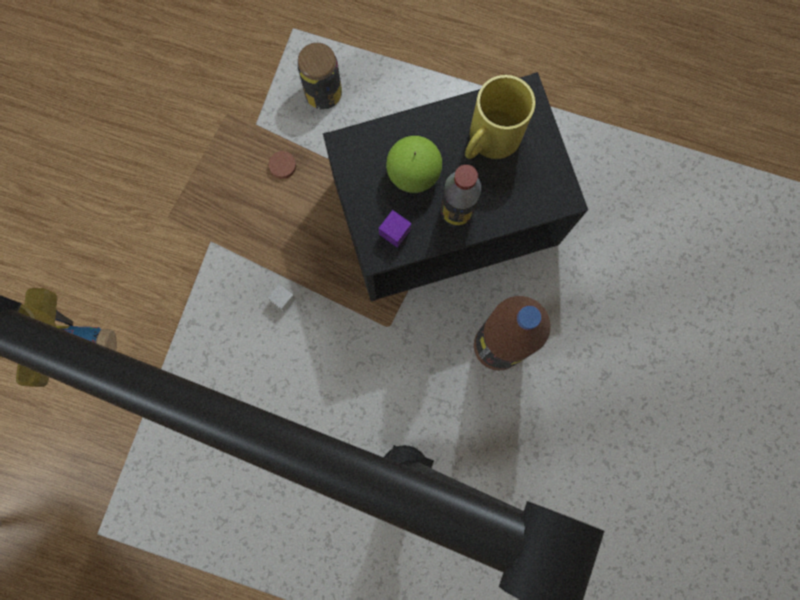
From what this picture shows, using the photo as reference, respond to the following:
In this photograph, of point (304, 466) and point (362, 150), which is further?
point (362, 150)

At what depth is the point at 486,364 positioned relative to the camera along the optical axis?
1.27 m

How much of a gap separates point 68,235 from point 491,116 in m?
1.52

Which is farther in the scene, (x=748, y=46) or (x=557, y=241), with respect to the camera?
(x=748, y=46)

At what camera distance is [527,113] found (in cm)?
108.2

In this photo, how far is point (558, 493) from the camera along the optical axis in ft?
4.13

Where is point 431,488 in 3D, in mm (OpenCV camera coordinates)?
(25, 152, 601)

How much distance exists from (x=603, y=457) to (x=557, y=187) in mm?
472

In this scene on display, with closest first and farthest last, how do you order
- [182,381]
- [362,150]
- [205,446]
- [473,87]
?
[182,381], [362,150], [205,446], [473,87]

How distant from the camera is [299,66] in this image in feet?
4.14

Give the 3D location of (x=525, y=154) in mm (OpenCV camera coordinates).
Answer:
(193, -224, 1145)

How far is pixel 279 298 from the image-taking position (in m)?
1.28

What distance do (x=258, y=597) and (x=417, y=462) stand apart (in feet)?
3.94

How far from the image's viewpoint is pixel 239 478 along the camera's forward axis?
126.0 cm

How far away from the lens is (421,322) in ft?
4.30

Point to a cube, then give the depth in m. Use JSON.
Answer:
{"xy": [281, 297], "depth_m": 1.285}

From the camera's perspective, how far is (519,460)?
1267mm

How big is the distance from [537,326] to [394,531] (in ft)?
1.51

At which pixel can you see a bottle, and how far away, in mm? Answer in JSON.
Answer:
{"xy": [512, 333], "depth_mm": 1035}
